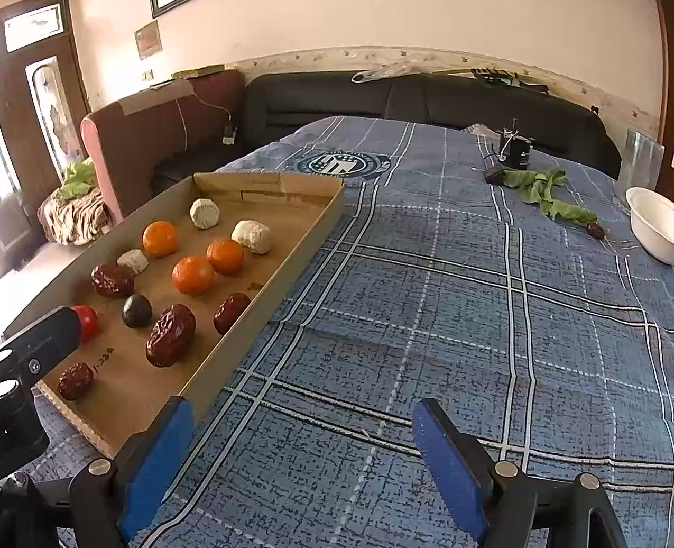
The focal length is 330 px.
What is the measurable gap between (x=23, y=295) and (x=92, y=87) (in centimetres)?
216.2

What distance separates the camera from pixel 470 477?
63 mm

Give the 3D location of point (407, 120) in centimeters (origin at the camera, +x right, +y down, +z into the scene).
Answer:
(31.0, -65.2, 124.7)

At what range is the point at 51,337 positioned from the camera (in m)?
0.079

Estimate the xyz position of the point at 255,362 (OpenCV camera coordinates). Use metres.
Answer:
(-0.050, 0.054, 0.191)

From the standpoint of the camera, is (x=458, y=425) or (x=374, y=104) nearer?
(x=458, y=425)

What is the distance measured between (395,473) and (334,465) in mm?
31

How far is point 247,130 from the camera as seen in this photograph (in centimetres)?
156.3

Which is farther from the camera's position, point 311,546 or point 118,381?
point 118,381

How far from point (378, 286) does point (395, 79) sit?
1325 mm

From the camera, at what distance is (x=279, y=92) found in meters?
1.461

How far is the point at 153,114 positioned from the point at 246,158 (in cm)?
117.5

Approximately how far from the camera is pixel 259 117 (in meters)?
1.528

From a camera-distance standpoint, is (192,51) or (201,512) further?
(192,51)

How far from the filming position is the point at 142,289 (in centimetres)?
24.6

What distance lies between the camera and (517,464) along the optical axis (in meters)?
0.130

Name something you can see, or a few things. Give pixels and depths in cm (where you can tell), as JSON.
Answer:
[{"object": "dark plum", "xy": [137, 310], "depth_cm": 20.2}, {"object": "shallow cardboard tray", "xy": [301, 244], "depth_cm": 23.3}, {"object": "white bowl", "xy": [663, 225]}, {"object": "tomato", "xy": [87, 318], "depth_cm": 19.4}]

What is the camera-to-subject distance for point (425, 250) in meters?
0.284
